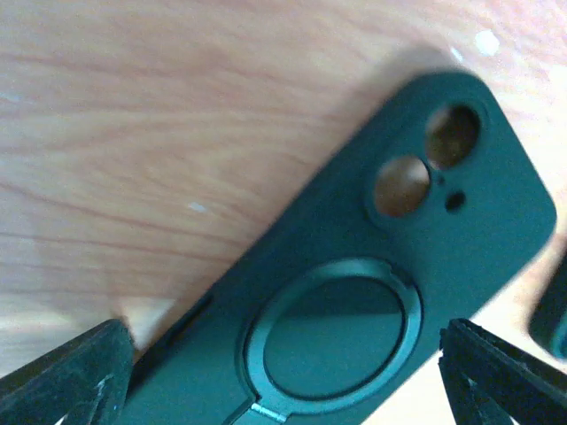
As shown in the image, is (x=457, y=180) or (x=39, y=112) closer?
(x=39, y=112)

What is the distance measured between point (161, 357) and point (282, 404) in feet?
0.134

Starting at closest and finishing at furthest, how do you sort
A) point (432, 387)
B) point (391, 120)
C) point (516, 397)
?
point (516, 397) → point (391, 120) → point (432, 387)

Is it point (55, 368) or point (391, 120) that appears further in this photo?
point (391, 120)

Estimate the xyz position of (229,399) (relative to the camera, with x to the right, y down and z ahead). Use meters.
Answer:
(-0.016, 0.057, 0.105)

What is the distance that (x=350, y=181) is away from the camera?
8.9 centimetres

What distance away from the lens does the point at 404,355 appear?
0.372 ft

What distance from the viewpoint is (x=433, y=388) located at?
0.143 meters

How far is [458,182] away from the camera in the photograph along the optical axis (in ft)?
0.325

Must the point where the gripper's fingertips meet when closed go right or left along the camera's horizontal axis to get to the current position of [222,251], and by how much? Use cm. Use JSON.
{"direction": "left", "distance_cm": 1.7}

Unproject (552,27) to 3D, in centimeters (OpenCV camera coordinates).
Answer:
(7.6, -5.2, 9.6)

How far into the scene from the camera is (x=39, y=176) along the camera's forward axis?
7.7 centimetres

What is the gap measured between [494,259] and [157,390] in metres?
0.113

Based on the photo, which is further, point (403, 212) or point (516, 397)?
point (403, 212)

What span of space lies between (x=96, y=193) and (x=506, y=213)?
0.118 meters

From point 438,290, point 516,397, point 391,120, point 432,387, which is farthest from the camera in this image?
point 432,387

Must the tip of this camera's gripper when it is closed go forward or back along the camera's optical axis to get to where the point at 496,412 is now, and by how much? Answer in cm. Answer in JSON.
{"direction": "back", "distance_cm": 1.7}

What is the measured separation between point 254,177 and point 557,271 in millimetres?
127

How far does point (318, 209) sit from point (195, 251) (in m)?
0.035

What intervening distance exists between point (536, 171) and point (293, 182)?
76mm

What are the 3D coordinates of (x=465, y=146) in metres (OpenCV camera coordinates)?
(0.053, -0.019, 0.098)

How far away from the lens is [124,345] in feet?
0.303

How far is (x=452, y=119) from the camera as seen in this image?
0.096 m

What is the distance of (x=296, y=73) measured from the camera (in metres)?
0.083

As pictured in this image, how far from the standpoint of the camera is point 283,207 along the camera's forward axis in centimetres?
9.5

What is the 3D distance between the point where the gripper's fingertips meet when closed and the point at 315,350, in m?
0.014

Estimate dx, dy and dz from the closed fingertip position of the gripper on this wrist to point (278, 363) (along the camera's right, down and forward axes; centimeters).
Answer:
(-0.2, 1.0, 0.7)
